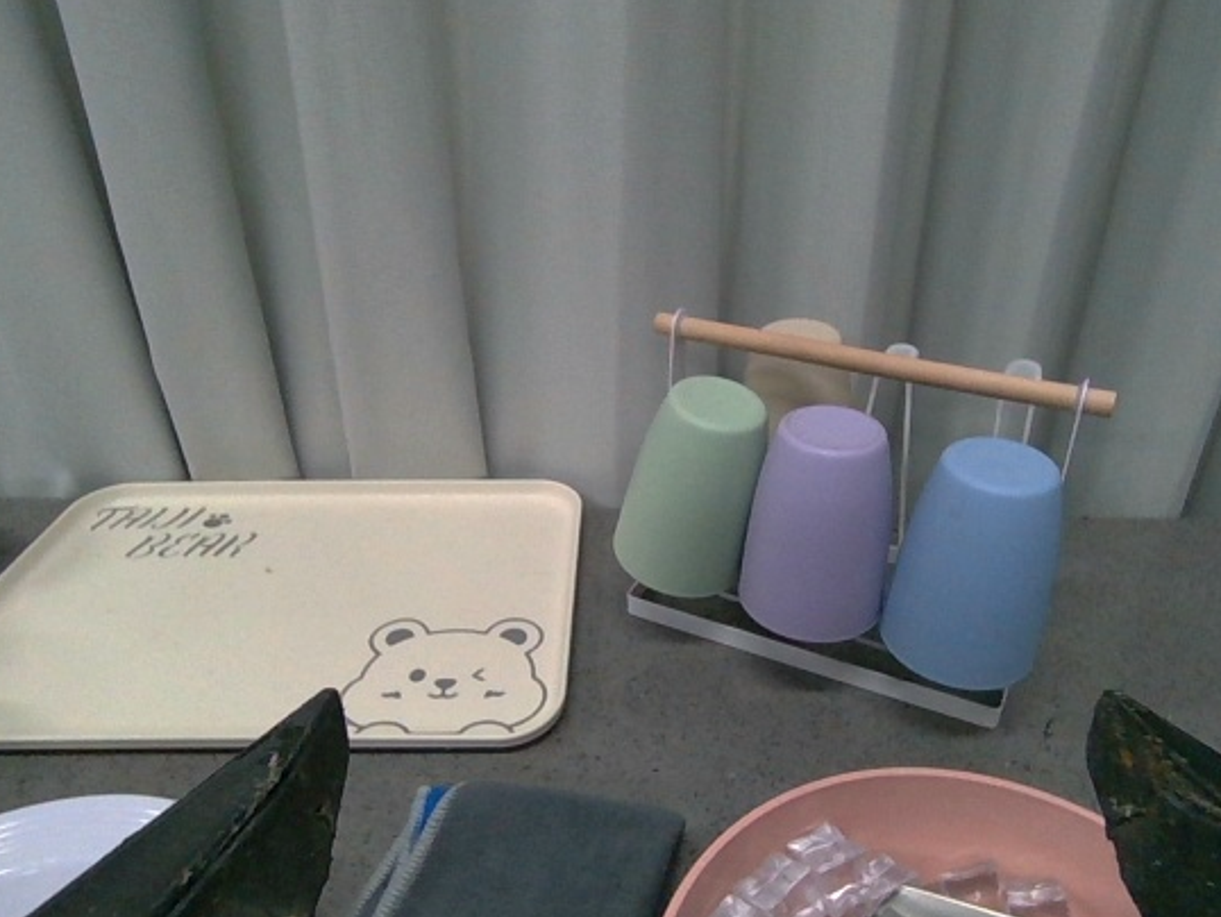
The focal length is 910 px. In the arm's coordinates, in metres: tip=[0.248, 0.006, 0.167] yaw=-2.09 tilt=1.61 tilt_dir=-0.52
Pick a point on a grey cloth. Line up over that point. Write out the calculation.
Grey cloth: pixel (523, 895)
Spot straight below the gripper: below the image
Gap right in the image ~ -0.060 m
Gap up in the image ~ 0.184 m
Image right, in the arm's axes = (cos(yaw), sin(yaw)) = (cos(-2.09), sin(-2.09)) = (-0.496, -0.868)
Image up, in the arm's axes = (-sin(yaw), cos(yaw)) = (0.868, -0.496)
Move = gap right * image right + gap up * image up = -0.060 * (-0.496, -0.868) + 0.184 * (0.868, -0.496) = (0.189, -0.039) m
Target = tip + move = (0.248, 0.006) + (0.189, -0.039) = (0.437, -0.033) m
Length of the move = sqrt(0.189**2 + (-0.039)**2) = 0.193 m
Lined up before the move (within 0.02 m)? 0.193 >= 0.02, so no
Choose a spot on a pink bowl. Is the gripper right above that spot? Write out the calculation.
Pink bowl: pixel (947, 813)
Spot straight below the gripper: below the image
Gap right in the image ~ 0.105 m
Gap up in the image ~ 0.165 m
Image right, in the arm's axes = (cos(yaw), sin(yaw)) = (cos(-2.09), sin(-2.09)) = (-0.496, -0.868)
Image up, in the arm's axes = (-sin(yaw), cos(yaw)) = (0.868, -0.496)
Move = gap right * image right + gap up * image up = 0.105 * (-0.496, -0.868) + 0.165 * (0.868, -0.496) = (0.091, -0.173) m
Target = tip + move = (0.248, 0.006) + (0.091, -0.173) = (0.339, -0.167) m
Length of the move = sqrt(0.091**2 + (-0.173)**2) = 0.195 m
Lined up (within 0.02 m)? 0.195 >= 0.02, so no
